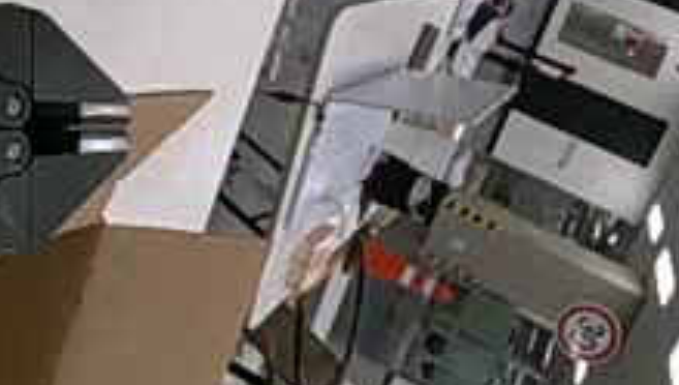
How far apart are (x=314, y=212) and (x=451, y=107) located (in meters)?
0.306

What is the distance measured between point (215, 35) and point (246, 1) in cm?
3.9

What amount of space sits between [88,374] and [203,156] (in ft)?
0.937

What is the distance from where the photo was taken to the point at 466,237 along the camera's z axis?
825.6cm

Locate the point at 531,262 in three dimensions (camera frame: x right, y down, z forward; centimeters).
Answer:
(231.2, 83.1, 798.5)

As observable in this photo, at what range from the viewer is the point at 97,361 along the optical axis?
0.281 meters

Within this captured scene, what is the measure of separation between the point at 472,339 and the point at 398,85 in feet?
38.698

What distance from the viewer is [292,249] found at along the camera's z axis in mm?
1190

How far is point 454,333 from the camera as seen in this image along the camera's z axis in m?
12.449

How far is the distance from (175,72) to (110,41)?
0.071 m

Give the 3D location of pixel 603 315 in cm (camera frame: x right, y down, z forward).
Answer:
(185.1, 85.8, 465.2)

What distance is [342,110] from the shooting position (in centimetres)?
108.8

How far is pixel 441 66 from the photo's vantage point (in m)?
1.627

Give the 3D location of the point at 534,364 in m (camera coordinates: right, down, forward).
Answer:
(3.494, 3.053, 12.003)

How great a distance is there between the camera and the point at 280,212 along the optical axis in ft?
3.611

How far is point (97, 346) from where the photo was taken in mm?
277

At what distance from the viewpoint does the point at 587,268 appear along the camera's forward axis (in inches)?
306.43
